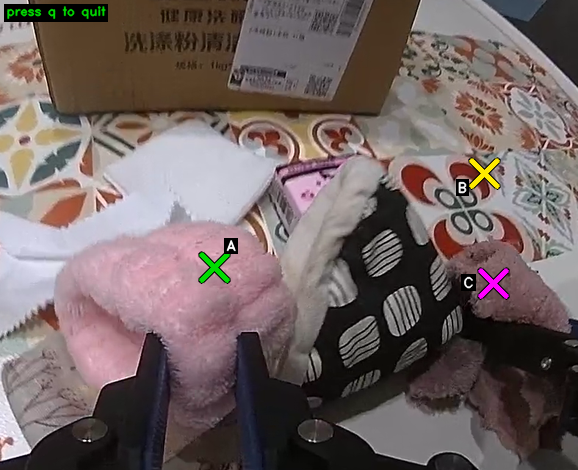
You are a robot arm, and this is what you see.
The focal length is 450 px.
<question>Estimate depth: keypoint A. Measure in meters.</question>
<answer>The camera is 0.131 m from keypoint A.</answer>
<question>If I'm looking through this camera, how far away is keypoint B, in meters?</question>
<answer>About 0.309 m.</answer>
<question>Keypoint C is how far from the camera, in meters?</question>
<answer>I'd estimate 0.171 m.</answer>
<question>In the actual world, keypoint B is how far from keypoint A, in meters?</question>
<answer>Close to 0.250 m.</answer>
